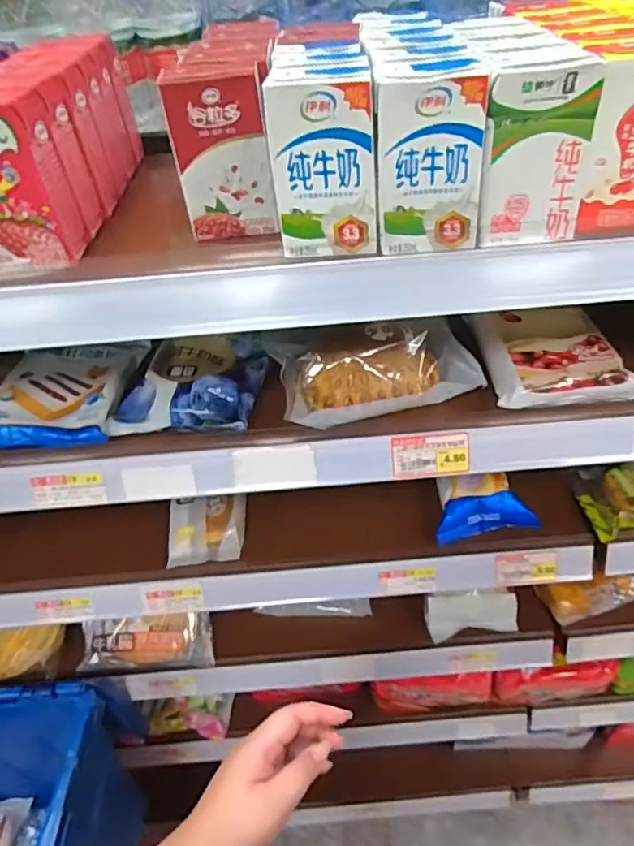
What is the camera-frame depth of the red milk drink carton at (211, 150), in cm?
41.5
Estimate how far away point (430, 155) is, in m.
0.352
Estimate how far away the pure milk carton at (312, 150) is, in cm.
37.2
